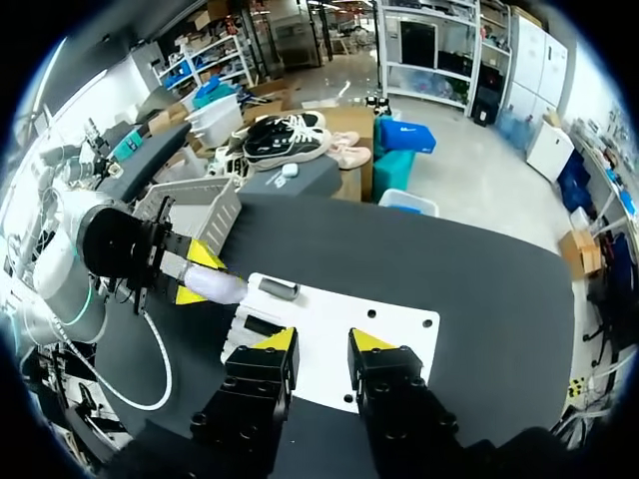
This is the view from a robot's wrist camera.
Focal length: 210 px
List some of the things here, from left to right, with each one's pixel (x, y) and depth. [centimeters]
1. white plastic bin: [203, 117]; 114.6 cm
2. gray plastic crate: [206, 209]; 45.0 cm
3. black sneaker: [264, 126]; 62.1 cm
4. black sneaker: [298, 144]; 61.0 cm
5. white board with holes: [322, 319]; 28.3 cm
6. pink shoe: [346, 158]; 75.4 cm
7. pink shoe: [347, 139]; 82.2 cm
8. cardboard box: [350, 189]; 89.2 cm
9. white plastic bin: [393, 198]; 110.6 cm
10. blue box: [400, 136]; 102.9 cm

